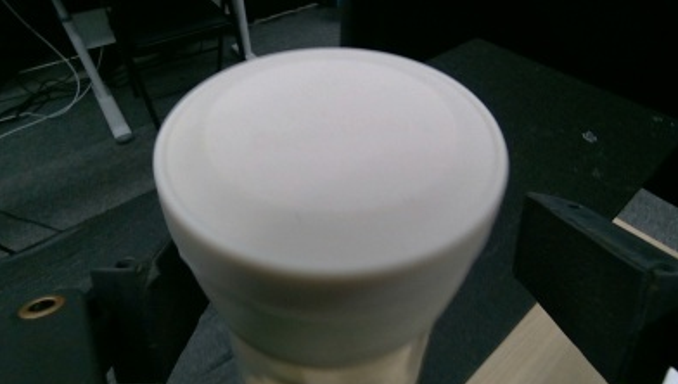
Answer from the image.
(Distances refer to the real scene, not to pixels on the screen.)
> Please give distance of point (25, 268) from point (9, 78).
2.72 m
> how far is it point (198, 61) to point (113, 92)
0.55 m
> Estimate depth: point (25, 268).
0.19 m
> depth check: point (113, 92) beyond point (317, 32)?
No
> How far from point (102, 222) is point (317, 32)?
2.76 m
